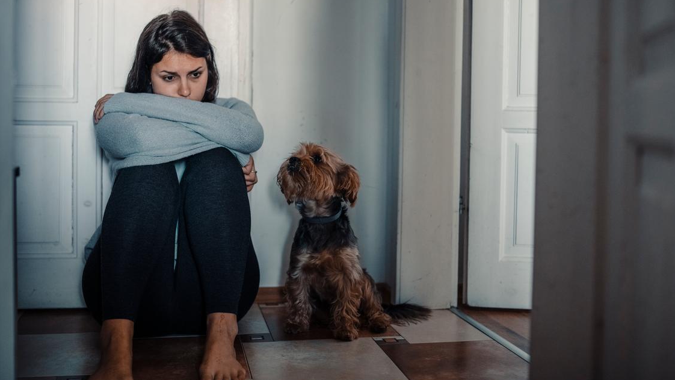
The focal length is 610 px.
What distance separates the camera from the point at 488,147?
2424 millimetres

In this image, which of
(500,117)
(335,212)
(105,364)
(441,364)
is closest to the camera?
(105,364)

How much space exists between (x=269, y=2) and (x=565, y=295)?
1840 mm

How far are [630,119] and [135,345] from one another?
58.6 inches

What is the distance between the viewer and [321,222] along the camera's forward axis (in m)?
2.02

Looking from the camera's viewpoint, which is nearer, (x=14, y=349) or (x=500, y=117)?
(x=14, y=349)

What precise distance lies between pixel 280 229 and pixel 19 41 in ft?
4.09

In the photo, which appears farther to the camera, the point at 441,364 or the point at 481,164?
the point at 481,164

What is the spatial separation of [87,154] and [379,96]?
1.20m

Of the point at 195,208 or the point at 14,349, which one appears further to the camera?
the point at 195,208

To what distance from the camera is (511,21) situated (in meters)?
2.38

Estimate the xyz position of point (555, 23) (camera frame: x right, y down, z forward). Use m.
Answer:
(0.37, -0.28, 1.04)

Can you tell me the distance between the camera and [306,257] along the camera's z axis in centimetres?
203

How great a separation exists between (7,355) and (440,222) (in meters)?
1.65

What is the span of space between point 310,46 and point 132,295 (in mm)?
1391

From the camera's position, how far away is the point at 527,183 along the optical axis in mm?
2436

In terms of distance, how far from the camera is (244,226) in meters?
1.63

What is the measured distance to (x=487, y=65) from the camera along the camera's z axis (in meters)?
2.40

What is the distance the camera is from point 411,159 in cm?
237

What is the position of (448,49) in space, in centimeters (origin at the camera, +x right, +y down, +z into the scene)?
(43, -54, 237)

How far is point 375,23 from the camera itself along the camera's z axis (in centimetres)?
256

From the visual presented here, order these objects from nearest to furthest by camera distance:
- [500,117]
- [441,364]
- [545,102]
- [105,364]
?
[545,102] < [105,364] < [441,364] < [500,117]

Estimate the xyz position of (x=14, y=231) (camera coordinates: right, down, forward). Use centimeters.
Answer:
(-60, 8, 113)
